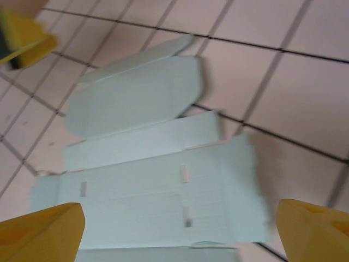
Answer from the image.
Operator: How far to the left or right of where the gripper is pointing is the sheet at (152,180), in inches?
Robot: Estimate: 1.1 in to the left.
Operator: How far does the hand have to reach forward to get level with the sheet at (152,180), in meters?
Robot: Roughly 0.136 m.
